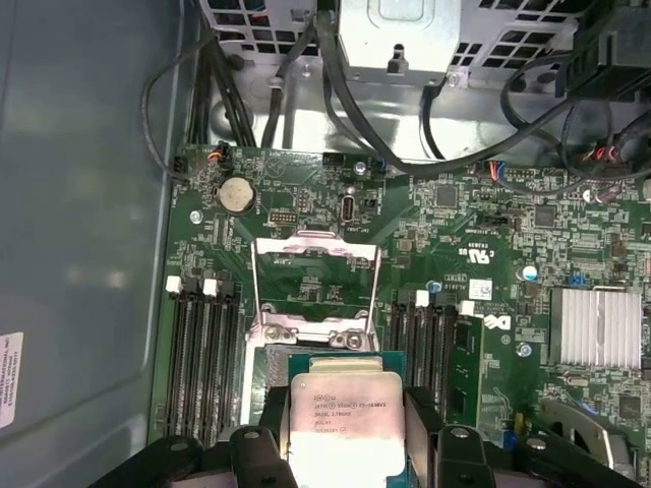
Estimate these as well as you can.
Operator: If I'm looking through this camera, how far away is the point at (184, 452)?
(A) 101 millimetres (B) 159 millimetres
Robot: A
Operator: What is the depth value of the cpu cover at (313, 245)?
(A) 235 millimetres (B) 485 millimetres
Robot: A
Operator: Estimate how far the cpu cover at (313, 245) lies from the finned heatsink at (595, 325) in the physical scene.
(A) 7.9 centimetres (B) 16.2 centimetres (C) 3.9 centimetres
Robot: B
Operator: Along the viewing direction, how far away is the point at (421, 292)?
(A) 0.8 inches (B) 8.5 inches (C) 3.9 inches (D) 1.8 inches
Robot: B
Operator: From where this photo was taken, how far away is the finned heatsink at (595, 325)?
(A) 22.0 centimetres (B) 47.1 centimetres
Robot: A
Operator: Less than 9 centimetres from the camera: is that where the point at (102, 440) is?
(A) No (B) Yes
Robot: A
